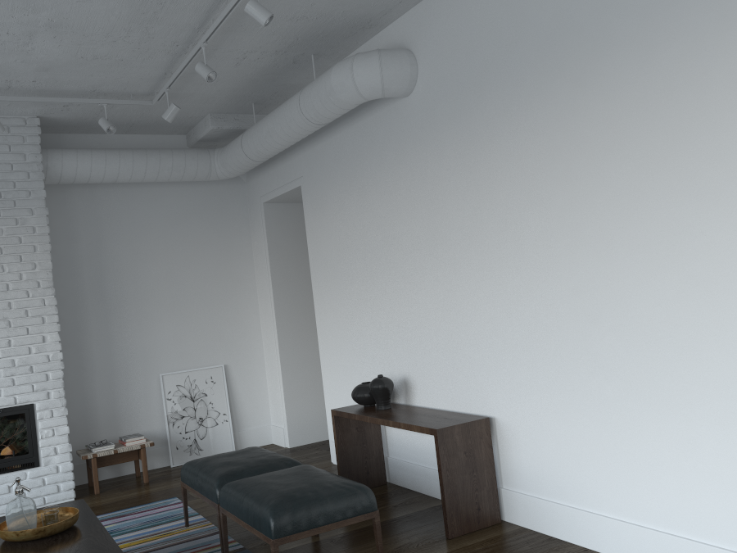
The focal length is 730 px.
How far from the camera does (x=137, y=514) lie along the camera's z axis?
534 cm

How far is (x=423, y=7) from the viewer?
15.0 feet

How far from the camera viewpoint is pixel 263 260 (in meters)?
7.35

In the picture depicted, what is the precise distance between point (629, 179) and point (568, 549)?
190cm

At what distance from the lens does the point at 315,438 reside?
7.32 metres

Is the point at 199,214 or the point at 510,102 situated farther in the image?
the point at 199,214

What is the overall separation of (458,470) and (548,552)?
658 mm

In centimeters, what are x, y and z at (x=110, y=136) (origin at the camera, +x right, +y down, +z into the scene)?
(-248, -134, 697)

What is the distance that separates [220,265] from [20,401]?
2.29 meters

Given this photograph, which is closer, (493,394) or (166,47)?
(493,394)

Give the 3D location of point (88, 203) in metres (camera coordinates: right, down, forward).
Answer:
(-2.63, -0.68, 6.82)

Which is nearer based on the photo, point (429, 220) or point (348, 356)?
point (429, 220)

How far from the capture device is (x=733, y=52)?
9.23 feet

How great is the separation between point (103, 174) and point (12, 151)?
76cm

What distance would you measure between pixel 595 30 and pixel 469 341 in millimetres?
1933

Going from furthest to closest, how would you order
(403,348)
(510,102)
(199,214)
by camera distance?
(199,214) → (403,348) → (510,102)

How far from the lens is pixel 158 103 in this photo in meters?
6.15

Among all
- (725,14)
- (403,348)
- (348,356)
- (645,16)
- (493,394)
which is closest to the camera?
(725,14)

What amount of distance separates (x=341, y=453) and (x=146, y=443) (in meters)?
2.11

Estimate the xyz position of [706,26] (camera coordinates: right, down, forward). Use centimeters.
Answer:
(136, -100, 290)

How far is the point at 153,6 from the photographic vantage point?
13.8ft

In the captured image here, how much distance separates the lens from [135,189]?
23.1ft

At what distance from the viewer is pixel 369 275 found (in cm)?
547
